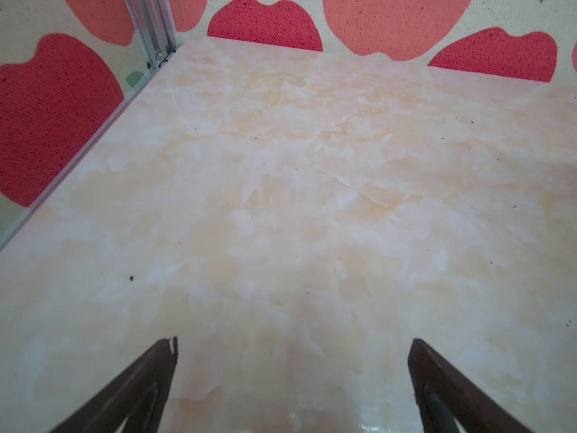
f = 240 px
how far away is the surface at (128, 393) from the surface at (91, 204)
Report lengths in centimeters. 17.1 cm.
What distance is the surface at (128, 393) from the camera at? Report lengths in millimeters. 71 mm.
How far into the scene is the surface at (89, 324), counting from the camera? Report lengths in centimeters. 14.5 cm.
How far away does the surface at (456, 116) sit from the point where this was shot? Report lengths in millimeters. 281 mm.
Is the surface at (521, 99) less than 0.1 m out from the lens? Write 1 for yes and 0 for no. 0
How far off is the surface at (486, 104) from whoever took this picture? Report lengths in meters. 0.299 m.
